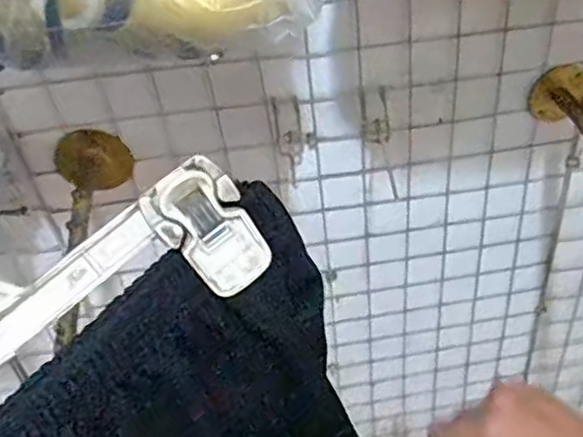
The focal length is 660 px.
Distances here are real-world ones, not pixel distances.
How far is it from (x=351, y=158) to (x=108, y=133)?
25.4cm

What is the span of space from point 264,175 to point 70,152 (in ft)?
0.648

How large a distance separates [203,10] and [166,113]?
0.294 m

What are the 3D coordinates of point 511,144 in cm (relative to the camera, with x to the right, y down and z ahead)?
(25.0, -8.4, 72.1)

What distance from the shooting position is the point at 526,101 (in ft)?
2.321

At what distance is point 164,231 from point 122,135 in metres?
0.408

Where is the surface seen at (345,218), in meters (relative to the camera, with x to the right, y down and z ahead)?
(0.066, -0.002, 0.782)

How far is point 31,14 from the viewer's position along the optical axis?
38.6 cm

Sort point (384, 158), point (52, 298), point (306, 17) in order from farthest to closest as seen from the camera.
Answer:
point (384, 158), point (306, 17), point (52, 298)

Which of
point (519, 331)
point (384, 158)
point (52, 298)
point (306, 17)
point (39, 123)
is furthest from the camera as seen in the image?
point (519, 331)

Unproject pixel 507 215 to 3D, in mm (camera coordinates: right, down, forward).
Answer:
(273, -5, 810)

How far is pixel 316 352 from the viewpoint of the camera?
36.0cm

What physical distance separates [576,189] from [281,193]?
36.7 centimetres

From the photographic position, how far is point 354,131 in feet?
2.276

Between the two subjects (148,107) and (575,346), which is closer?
(148,107)

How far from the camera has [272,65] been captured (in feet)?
2.076

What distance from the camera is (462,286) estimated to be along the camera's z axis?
0.892 m

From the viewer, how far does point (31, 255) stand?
771mm

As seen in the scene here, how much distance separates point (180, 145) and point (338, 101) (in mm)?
170

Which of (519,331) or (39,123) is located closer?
(39,123)

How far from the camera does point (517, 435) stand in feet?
1.391

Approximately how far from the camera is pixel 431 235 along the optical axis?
2.683ft

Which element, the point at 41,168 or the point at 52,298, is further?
the point at 41,168
